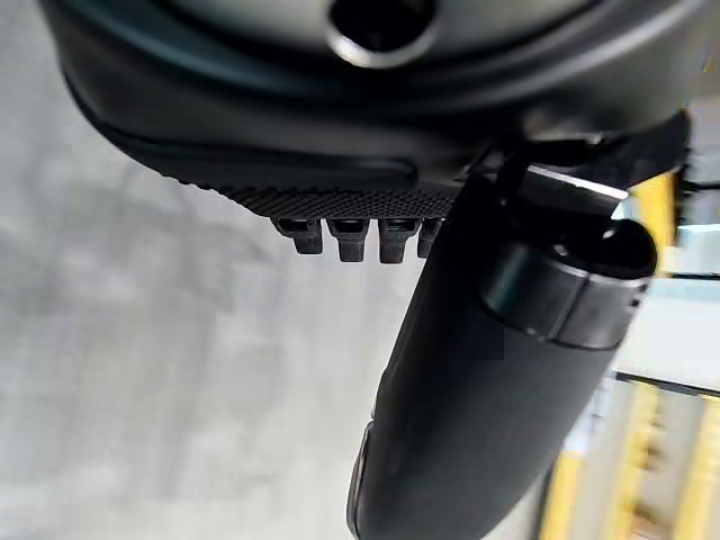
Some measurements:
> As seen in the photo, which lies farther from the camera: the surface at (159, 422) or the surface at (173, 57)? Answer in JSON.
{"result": "surface at (159, 422)"}
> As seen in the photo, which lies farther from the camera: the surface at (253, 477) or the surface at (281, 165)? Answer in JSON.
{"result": "surface at (253, 477)"}
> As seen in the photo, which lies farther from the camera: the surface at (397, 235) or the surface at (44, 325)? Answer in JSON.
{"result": "surface at (44, 325)"}
